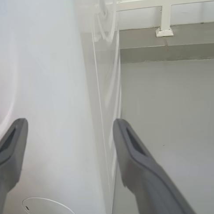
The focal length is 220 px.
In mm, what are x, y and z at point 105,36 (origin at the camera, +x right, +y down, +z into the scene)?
(-4, -108, 335)

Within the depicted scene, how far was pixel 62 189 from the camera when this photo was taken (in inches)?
13.54

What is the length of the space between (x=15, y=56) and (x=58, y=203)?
0.920 feet

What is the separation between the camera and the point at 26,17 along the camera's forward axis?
0.18 meters

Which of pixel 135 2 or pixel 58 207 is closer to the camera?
pixel 58 207

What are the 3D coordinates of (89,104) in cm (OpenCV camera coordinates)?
(-2.0, -0.3, 23.6)

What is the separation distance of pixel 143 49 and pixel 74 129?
86.1cm

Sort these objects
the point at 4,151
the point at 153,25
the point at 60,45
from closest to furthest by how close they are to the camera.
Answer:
1. the point at 4,151
2. the point at 60,45
3. the point at 153,25

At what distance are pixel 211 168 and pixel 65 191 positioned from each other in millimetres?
400

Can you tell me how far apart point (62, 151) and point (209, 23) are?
3.826ft

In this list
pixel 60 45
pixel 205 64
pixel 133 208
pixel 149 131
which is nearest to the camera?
pixel 60 45

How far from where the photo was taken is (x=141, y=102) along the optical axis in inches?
32.27

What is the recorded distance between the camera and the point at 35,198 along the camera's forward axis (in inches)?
14.76

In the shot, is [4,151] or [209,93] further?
[209,93]

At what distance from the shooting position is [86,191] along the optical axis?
1.110 ft

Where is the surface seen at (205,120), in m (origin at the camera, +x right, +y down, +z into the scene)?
(0.296, 0.043, 0.727)

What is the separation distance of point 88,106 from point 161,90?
0.67 metres

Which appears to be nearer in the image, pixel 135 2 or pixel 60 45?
pixel 60 45

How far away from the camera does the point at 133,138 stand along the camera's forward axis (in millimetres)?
97

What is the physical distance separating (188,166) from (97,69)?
0.44 meters

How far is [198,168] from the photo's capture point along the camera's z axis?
23.08 inches

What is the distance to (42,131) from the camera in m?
0.26

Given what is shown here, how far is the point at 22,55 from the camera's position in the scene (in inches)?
8.06
